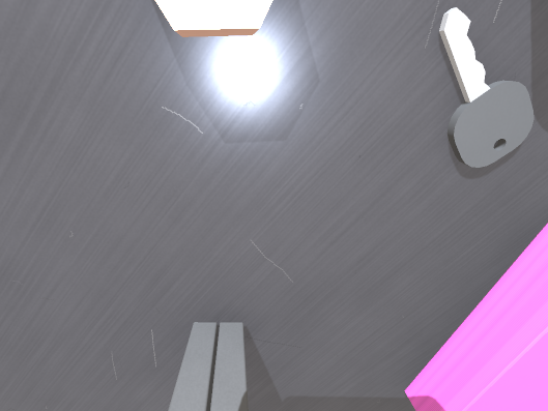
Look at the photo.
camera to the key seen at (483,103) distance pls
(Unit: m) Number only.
0.099
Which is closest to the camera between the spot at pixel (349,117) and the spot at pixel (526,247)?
spot at pixel (349,117)
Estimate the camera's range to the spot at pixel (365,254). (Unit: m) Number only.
0.120
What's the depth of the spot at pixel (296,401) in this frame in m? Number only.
0.153
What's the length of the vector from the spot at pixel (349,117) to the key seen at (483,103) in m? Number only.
0.040
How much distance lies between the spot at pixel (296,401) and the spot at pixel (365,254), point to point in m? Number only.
0.092
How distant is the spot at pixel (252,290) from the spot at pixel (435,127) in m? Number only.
0.086
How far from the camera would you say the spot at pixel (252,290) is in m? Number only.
0.119
